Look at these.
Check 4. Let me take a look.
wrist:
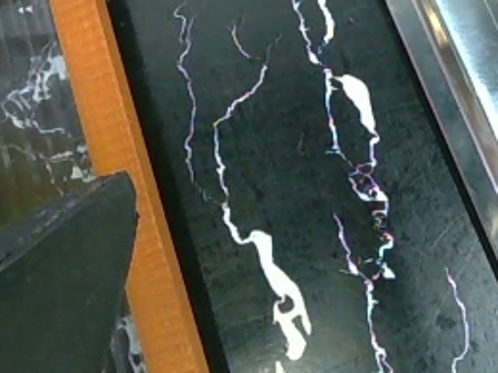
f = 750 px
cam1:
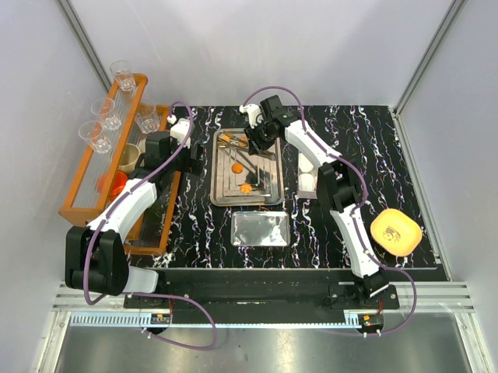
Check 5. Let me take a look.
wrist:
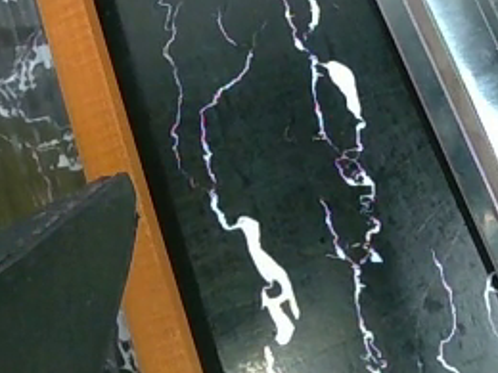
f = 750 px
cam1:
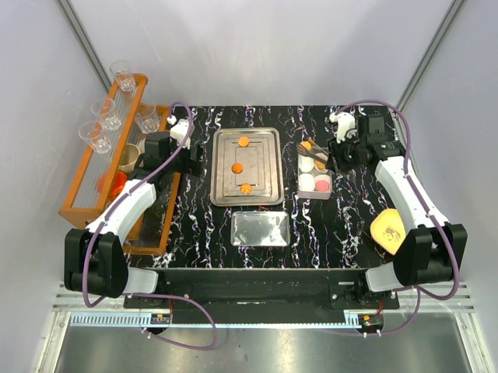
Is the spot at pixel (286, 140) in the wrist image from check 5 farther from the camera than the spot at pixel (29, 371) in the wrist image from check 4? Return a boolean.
true
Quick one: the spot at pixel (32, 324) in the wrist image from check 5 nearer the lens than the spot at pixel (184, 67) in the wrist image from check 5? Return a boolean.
true
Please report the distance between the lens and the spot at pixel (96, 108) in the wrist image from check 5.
11.6 in
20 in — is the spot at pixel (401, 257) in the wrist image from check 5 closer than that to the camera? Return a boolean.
true
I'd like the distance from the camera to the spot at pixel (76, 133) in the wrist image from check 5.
11.7 in
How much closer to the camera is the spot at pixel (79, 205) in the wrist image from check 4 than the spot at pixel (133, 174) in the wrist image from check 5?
6.4 in
